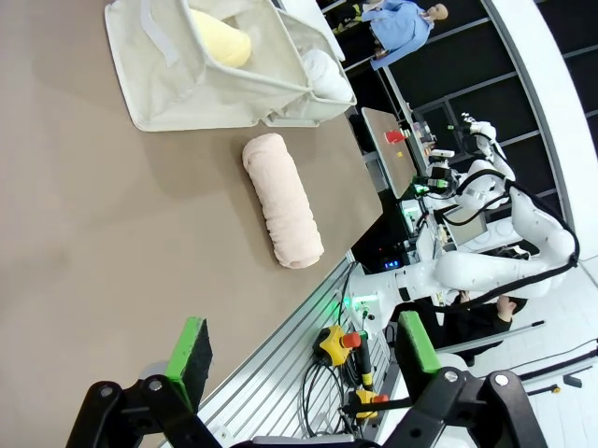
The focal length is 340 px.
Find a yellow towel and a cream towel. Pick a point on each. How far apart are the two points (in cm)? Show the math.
Yellow towel: at (227, 42), depth ≈ 47.5 cm
Cream towel: at (268, 163), depth ≈ 50.6 cm
Difference in the image plane ≈ 20.9 cm
Depth difference = 50.6 - 47.5 = 3.1 cm
Distance = √(difference in the image plane² + depth difference²) = √(20.9² + 3.1²) = 21.1 cm
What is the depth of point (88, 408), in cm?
7.9
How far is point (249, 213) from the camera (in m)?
0.52
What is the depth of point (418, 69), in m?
4.00
